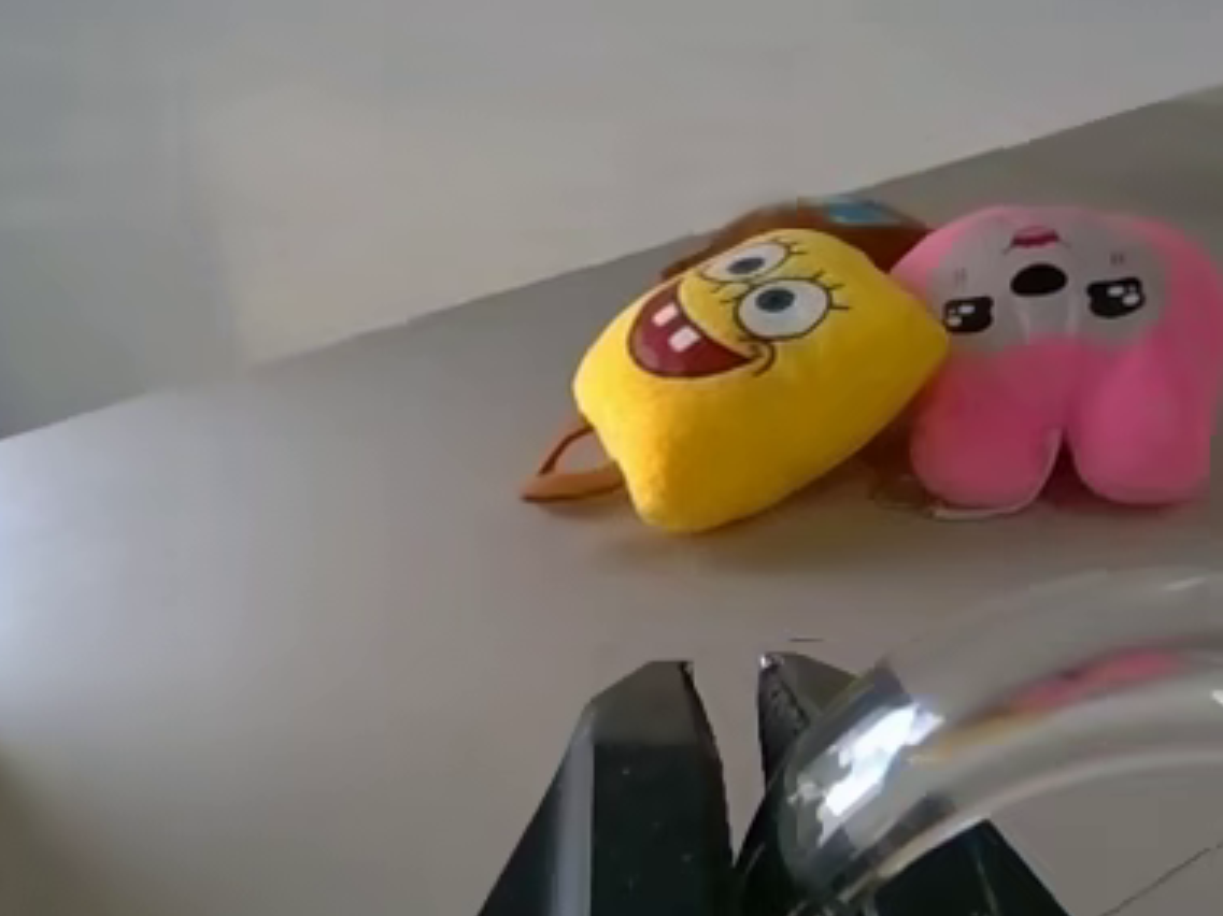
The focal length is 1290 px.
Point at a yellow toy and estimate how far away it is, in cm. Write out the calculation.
Position in the image: (759, 366)
Edge pixels: (541, 499), (898, 285)
Apparent size = sqrt((898 - 541)^2 + (499 - 285)^2) = 416 px
Real size ≈ 11.1 cm
Depth = focal length * real size / apparent size = 1290 * 11.1 / 416 = 34.4 cm
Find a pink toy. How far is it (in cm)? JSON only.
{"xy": [1089, 317], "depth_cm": 31.8}
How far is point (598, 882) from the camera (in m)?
0.067
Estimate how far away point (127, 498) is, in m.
0.403
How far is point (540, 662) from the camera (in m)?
0.296
